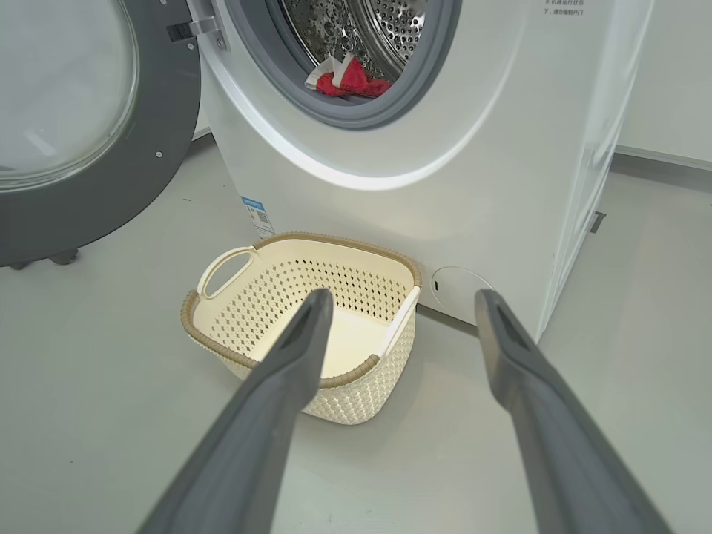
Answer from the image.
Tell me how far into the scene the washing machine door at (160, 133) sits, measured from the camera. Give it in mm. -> 516 mm
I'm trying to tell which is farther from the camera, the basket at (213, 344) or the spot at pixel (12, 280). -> The spot at pixel (12, 280)
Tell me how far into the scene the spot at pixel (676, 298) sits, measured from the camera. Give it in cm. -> 53.9 cm
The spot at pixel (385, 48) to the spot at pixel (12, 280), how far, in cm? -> 98.1 cm
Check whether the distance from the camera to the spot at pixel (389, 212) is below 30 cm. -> No
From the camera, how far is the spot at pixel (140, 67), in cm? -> 47.1 cm
